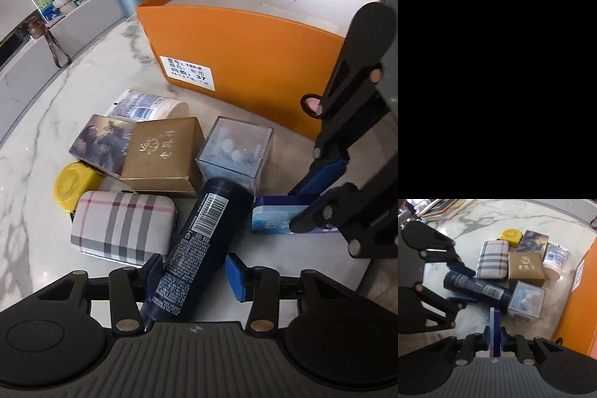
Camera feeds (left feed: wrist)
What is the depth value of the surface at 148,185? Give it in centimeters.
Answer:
18.4 centimeters.
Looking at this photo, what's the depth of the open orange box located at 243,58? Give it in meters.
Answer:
0.162 meters.
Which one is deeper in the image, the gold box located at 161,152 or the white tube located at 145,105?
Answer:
The white tube.
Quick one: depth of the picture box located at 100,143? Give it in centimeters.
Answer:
22.2 centimeters.
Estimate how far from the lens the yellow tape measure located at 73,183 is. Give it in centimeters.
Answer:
21.7 centimeters.
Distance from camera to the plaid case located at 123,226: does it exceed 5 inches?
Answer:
Yes.
